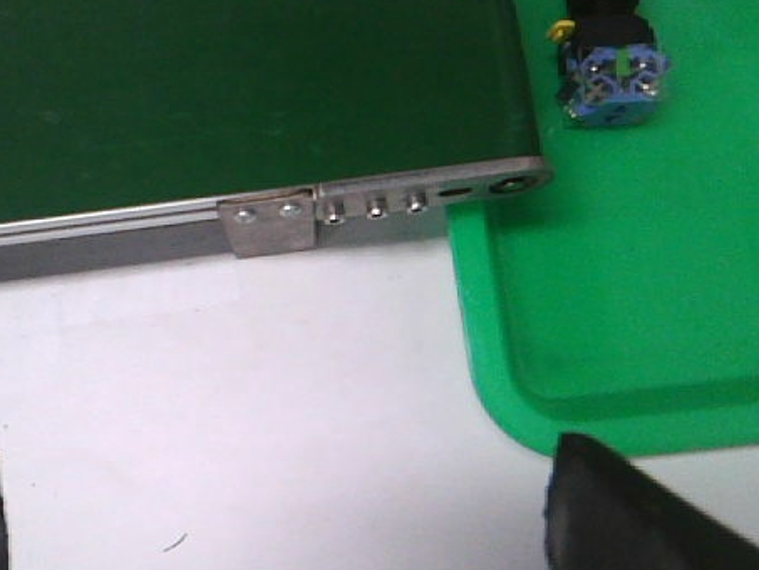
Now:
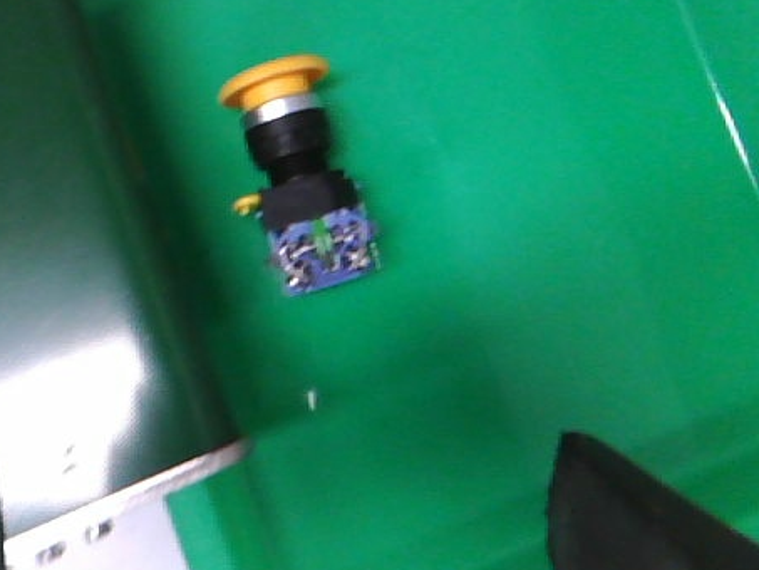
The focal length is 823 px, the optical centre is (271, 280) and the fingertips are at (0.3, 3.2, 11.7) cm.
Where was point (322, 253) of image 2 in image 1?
[620, 76]
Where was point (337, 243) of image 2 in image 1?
[634, 72]
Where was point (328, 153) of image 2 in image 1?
[636, 8]
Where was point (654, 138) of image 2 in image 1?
out of view
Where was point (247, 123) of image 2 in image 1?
out of view
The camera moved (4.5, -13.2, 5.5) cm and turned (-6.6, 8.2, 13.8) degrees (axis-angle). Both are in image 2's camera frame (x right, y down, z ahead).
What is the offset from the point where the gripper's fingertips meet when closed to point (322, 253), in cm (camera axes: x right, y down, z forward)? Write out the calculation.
In image 1: (620, 76)
Lens distortion: small
Corrected for the turn = (620, 76) rotated by (6.6, -8.2, -13.8) degrees = (432, -80)
Disparity in y = -80 - 253 = -333 px
Pixels from centre = -80 - 280 = -360 px
Depth = (focal length * move down - pixels from centre * move ahead) / disparity = (823 * (-13.2) - (-360) * 5.5) / (-333) = (-10863.6 - (-1980)) / (-333) = -8883.6 / (-333) = 26.7 cm
Right of the camera = (x - centre x) * depth / focal length = (322 - 271) * 26.7 / 823 = 1.7 cm
Down from the camera = (y - centre y) * depth / focal length = (253 - 280) * 26.7 / 823 = -0.9 cm
Offset = (right, down, depth) - fingertips = (1.7, -0.9, 26.7) - (0.3, 3.2, 11.7) = (1.4, -4.1, 15.0) cm
Is that point where the fingertips would close? no
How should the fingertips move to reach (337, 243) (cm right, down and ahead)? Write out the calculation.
In image 1: (634, 72)
Lens distortion: small
Corrected for the turn = (634, 72) rotated by (6.6, -8.2, -13.8) degrees = (444, -87)
Disparity in y = -87 - 243 = -330 px
Pixels from centre = -87 - 280 = -367 px
Depth = (focal length * move down - pixels from centre * move ahead) / disparity = (823 * (-13.2) - (-367) * 5.5) / (-330) = (-10863.6 - (-2018.5)) / (-330) = -8845.1 / (-330) = 26.8 cm
Right of the camera = (x - centre x) * depth / focal length = (337 - 271) * 26.8 / 823 = 2.1 cm
Down from the camera = (y - centre y) * depth / focal length = (243 - 280) * 26.8 / 823 = -1.2 cm
Offset = (right, down, depth) - fingertips = (2.1, -1.2, 26.8) - (0.3, 3.2, 11.7) = (1.8, -4.4, 15.1) cm
Is that point where the fingertips would close? no
